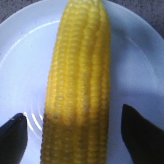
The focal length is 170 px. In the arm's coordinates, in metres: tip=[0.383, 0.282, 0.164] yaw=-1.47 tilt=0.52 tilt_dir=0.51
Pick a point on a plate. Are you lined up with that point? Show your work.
Plate: at (5, 78)
Going straight down, the gripper lands at: (76, 124)
Gap right in the picture ~ -0.077 m
Gap up in the picture ~ 0.039 m
Picture right, in the arm's axes = (cos(yaw), sin(yaw)) = (cos(-1.47), sin(-1.47)) = (0.101, -0.995)
Picture up, in the arm's axes = (-sin(yaw), cos(yaw)) = (0.995, 0.101)
Move = gap right * picture right + gap up * picture up = -0.077 * (0.101, -0.995) + 0.039 * (0.995, 0.101) = (0.031, 0.081) m
Goal = tip + move = (0.383, 0.282) + (0.031, 0.081) = (0.414, 0.363) m
Distance to move = sqrt(0.031**2 + 0.081**2) = 0.087 m
Lined up (within 0.02 m)? 0.087 >= 0.02, so no
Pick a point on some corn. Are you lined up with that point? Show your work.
Corn: at (78, 85)
Going straight down, the gripper lands at: (76, 124)
Gap right in the picture ~ 0.005 m
Gap up in the picture ~ 0.026 m
Picture right, in the arm's axes = (cos(yaw), sin(yaw)) = (cos(-1.47), sin(-1.47)) = (0.101, -0.995)
Picture up, in the arm's axes = (-sin(yaw), cos(yaw)) = (0.995, 0.101)
Move = gap right * picture right + gap up * picture up = 0.005 * (0.101, -0.995) + 0.026 * (0.995, 0.101) = (0.026, -0.002) m
Goal = tip + move = (0.383, 0.282) + (0.026, -0.002) = (0.409, 0.280) m
Distance to move = sqrt(0.026**2 + (-0.002)**2) = 0.026 m
Lined up (within 0.02 m)? 0.026 >= 0.02, so no
